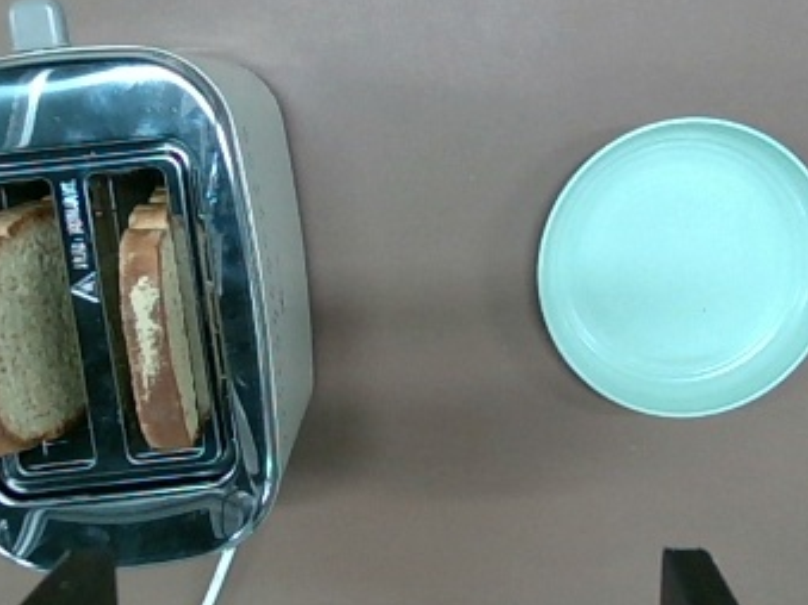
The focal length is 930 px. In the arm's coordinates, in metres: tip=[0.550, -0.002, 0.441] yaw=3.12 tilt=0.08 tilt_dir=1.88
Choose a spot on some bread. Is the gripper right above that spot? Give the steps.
Bread: at (15, 327)
Going straight down, the gripper lands at: (417, 202)
Error right in the image ~ -0.176 m
Error up in the image ~ -0.021 m
Image right, in the arm's axes = (cos(yaw), sin(yaw)) = (cos(3.12), sin(3.12)) = (-1.000, 0.022)
Image up, in the arm's axes = (-sin(yaw), cos(yaw)) = (-0.022, -1.000)
Move = error right * image right + error up * image up = -0.176 * (-1.000, 0.022) + (-0.021) * (-0.022, -1.000) = (0.176, 0.017) m
New position = tip + move = (0.550, -0.002) + (0.176, 0.017) = (0.726, 0.015) m
Length of the move = sqrt(0.176**2 + 0.017**2) = 0.177 m
Lined up (within 0.02 m)? 0.177 >= 0.02, so no
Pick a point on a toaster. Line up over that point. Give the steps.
Toaster: at (265, 282)
Going straight down, the gripper lands at: (417, 202)
Error right in the image ~ -0.073 m
Error up in the image ~ -0.015 m
Image right, in the arm's axes = (cos(yaw), sin(yaw)) = (cos(3.12), sin(3.12)) = (-1.000, 0.022)
Image up, in the arm's axes = (-sin(yaw), cos(yaw)) = (-0.022, -1.000)
Move = error right * image right + error up * image up = -0.073 * (-1.000, 0.022) + (-0.015) * (-0.022, -1.000) = (0.073, 0.013) m
New position = tip + move = (0.550, -0.002) + (0.073, 0.013) = (0.623, 0.011) m
Length of the move = sqrt(0.073**2 + 0.013**2) = 0.074 m
Lined up to begin with (within 0.02 m)? 0.074 >= 0.02, so no
